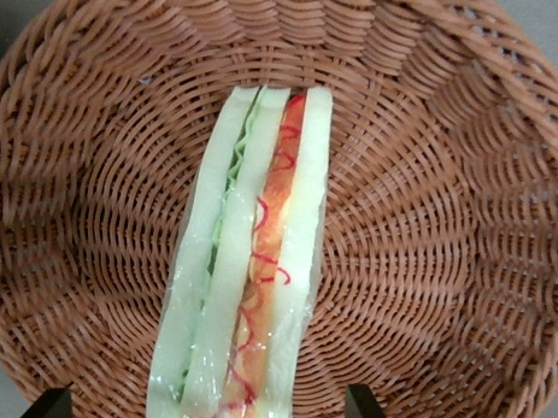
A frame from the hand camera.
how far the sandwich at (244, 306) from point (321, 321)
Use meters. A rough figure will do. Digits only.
0.11
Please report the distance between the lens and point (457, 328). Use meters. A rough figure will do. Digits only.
0.26
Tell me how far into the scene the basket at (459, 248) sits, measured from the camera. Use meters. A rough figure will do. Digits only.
0.24
